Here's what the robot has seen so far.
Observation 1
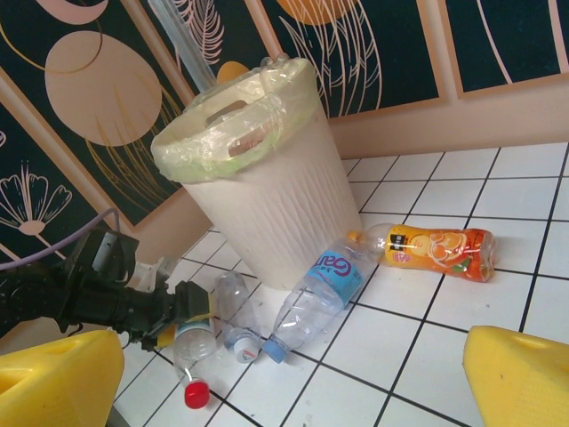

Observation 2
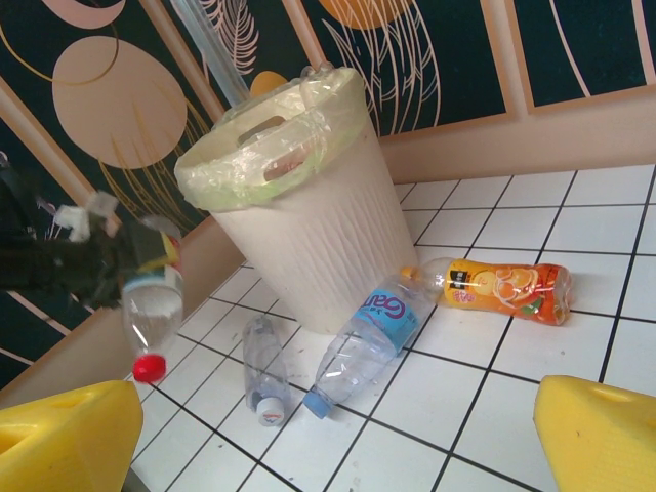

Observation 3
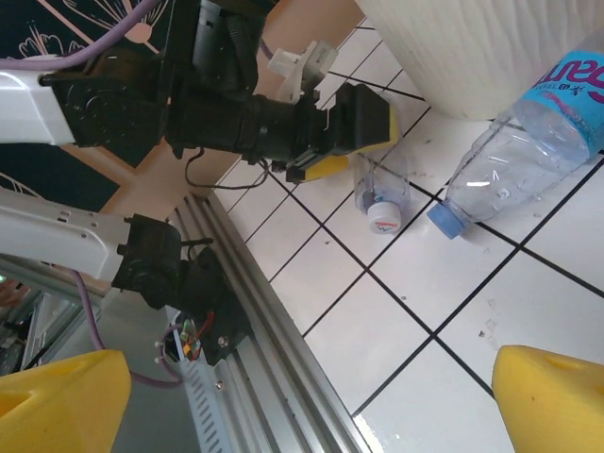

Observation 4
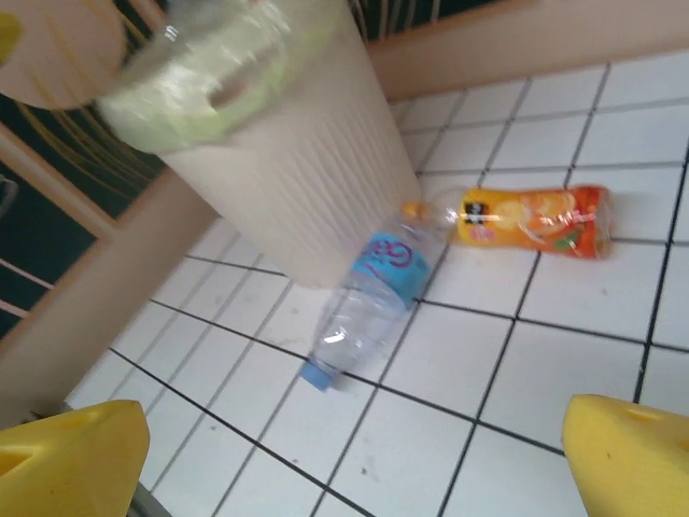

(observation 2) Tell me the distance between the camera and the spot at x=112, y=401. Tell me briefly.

Approximately 8.3 centimeters.

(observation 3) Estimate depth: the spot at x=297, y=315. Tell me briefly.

Roughly 41.1 centimeters from the viewpoint.

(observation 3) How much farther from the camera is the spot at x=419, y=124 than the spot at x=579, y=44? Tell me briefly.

About 16.3 centimeters.

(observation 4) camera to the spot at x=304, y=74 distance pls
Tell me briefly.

Looks like 34.7 centimeters.

